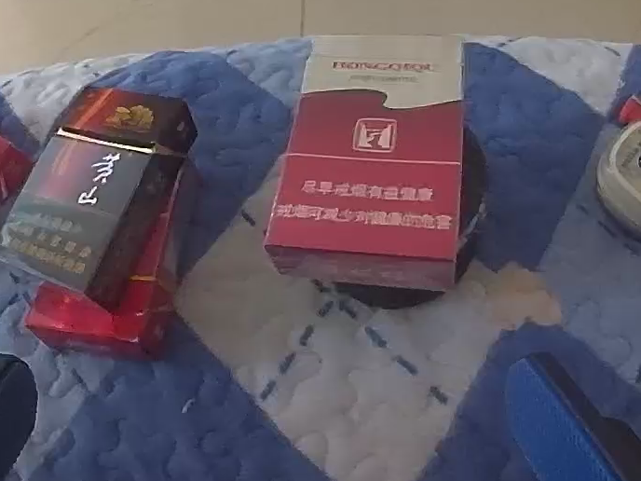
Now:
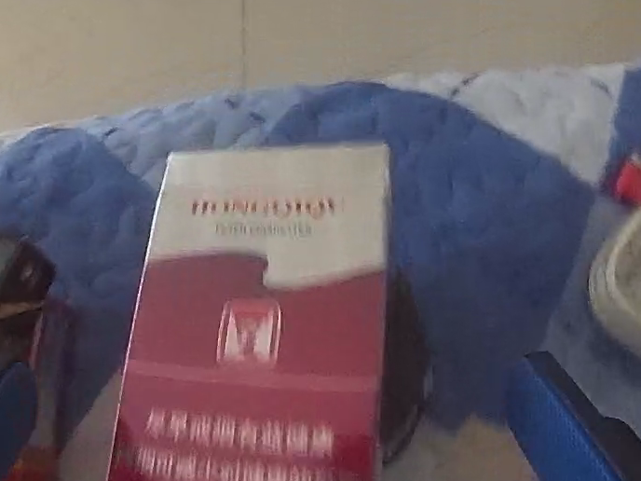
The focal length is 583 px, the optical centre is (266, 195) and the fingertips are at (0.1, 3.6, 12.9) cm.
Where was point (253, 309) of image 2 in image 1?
[378, 121]
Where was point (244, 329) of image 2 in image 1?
[372, 132]
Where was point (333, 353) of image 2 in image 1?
[431, 146]
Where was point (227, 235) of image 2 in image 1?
[359, 81]
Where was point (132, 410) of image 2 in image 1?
[291, 181]
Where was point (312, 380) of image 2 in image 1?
[418, 160]
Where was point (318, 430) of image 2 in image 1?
[422, 189]
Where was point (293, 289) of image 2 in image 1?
[405, 111]
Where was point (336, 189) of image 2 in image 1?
[432, 58]
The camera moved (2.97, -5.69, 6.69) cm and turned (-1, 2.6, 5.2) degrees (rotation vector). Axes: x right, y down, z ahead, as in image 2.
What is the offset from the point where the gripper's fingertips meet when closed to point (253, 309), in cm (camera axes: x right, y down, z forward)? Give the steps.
In image 1: (378, 121)
Lens distortion: small
Without the rotation = (378, 121) rotated by (1, -2.6, -5.2) degrees = (343, 103)
Parallax in y = 103 - 309 = -206 px
Pixels from centre = 103 - 195 = -92 px
Depth = (focal length × move down - pixels from centre × move ahead) / parallax = (583 × (-5.69) - (-92) × 6.69) / (-206) = (-3317.27 - (-615.48)) / (-206) = -2701.79 / (-206) = 13.1 cm
Right of the camera = (x - centre x) × depth / focal length = (253 - 266) × 13.1 / 583 = -0.3 cm
Down from the camera = (y - centre y) × depth / focal length = (309 - 195) × 13.1 / 583 = 2.6 cm
Offset = (right, down, depth) - fingertips = (-0.3, 2.6, 13.1) - (0.1, 3.6, 12.9) = (-0.4, -1.0, 0.2) cm
Between the fingers? yes
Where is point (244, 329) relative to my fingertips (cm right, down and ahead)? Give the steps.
In image 1: (372, 132)
Lens distortion: small
Without the rotation = (372, 132) rotated by (1, -2.6, -5.2) degrees = (339, 114)
Parallax in y = 114 - 329 = -215 px
Pixels from centre = 114 - 195 = -81 px
Depth = (focal length × move down - pixels from centre × move ahead) / parallax = (583 × (-5.69) - (-81) × 6.69) / (-215) = (-3317.27 - (-541.89)) / (-215) = -2775.38 / (-215) = 12.9 cm
Right of the camera = (x - centre x) × depth / focal length = (244 - 266) × 12.9 / 583 = -0.5 cm
Down from the camera = (y - centre y) × depth / focal length = (329 - 195) × 12.9 / 583 = 3.0 cm
Offset = (right, down, depth) - fingertips = (-0.5, 3.0, 12.9) - (0.1, 3.6, 12.9) = (-0.6, -0.6, 0.0) cm
Between the fingers? yes
